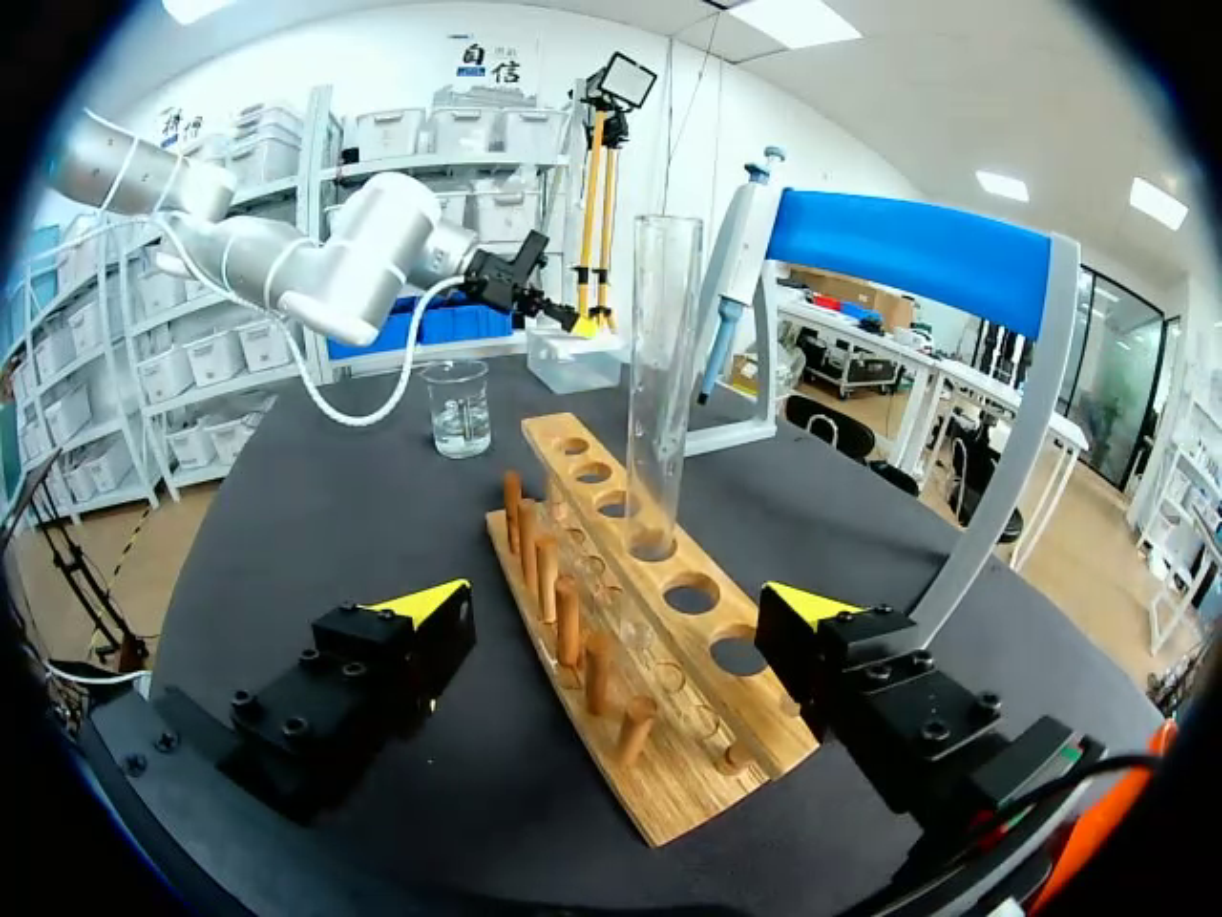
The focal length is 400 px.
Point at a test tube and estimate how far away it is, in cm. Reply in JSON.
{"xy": [669, 243], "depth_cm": 10.3}
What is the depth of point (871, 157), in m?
2.880
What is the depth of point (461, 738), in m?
0.147
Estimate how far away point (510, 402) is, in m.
0.499
